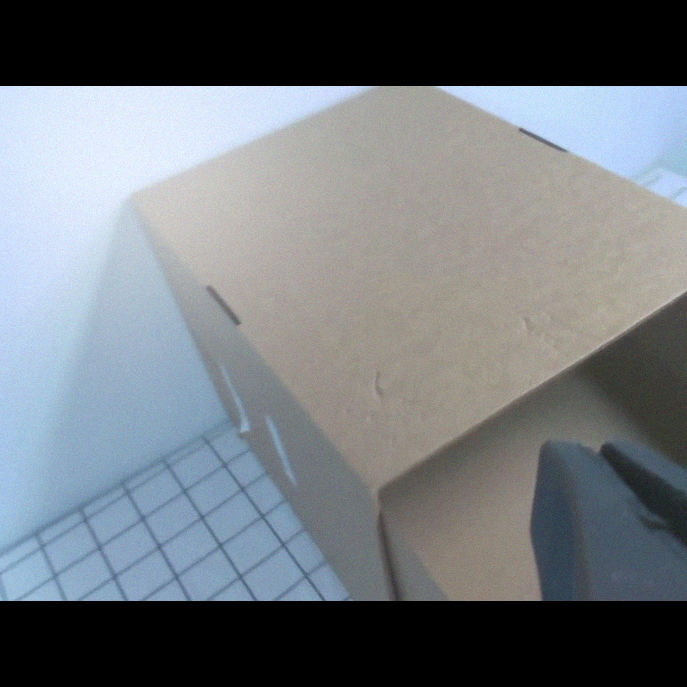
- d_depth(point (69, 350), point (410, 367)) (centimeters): 21.8
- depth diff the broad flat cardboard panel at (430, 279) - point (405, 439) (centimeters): 7.4
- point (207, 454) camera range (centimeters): 70.5
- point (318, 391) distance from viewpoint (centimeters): 34.8
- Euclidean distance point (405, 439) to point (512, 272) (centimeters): 13.3
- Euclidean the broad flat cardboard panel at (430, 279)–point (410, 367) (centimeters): 7.0
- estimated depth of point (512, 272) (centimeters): 38.6
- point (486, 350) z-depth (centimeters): 34.8
